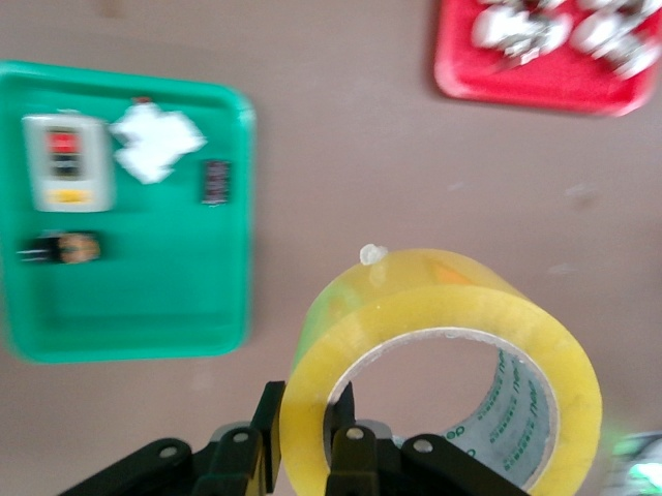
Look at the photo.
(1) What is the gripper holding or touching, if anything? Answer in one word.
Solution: Tape
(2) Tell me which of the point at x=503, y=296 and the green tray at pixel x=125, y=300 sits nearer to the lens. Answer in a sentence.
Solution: The point at x=503, y=296 is nearer.
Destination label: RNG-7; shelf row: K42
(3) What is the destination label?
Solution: The destination label is RNG-7.
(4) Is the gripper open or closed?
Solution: The gripper is closed around an object, with its fingers not fully shut.
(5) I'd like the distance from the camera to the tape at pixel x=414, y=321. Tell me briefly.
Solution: 5.0 inches, roughly.
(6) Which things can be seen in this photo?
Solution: There is a roll of yellowish clear tape, a green tray with several small items, a red tray with white and metallic items, a partly visible object at the lower right, and a black gripper.
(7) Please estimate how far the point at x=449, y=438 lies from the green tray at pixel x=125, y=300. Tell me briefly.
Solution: Approximately 17.6 inches.
